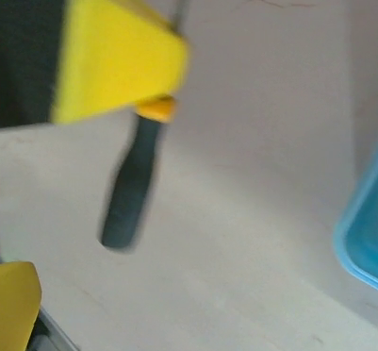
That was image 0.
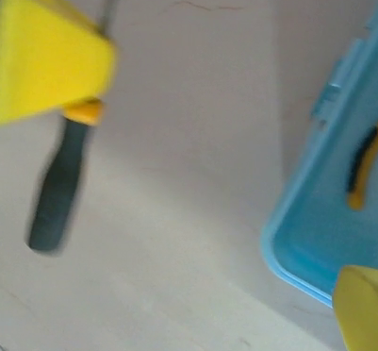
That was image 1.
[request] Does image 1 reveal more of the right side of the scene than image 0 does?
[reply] Yes
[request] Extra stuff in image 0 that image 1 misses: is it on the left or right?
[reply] Left
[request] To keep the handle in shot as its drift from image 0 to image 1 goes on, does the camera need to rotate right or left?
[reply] Left
